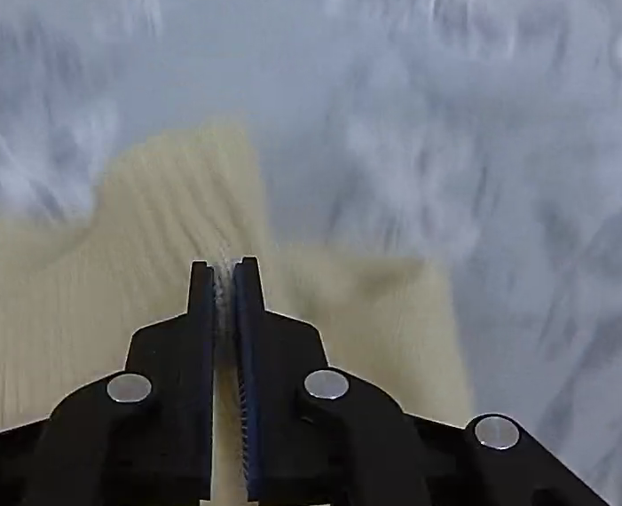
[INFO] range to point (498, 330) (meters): 0.20
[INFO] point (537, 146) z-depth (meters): 0.22
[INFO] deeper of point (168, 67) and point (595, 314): point (168, 67)
